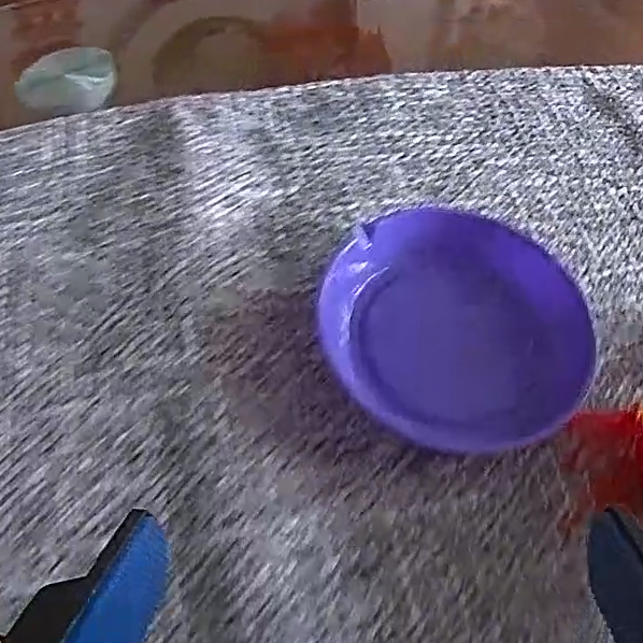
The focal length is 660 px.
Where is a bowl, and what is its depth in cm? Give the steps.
Location: (455, 328)
Opposite edges: (334, 256), (578, 406)
Size in the image = sqrt((578 - 334)^2 + (406 - 256)^2) = 286 px
True size: about 7.7 cm
Depth = focal length * true size / size in the image = 660 * 7.7 / 286 = 17.8 cm
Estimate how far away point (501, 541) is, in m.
0.16
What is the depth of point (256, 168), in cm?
21.5
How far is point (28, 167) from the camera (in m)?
0.21
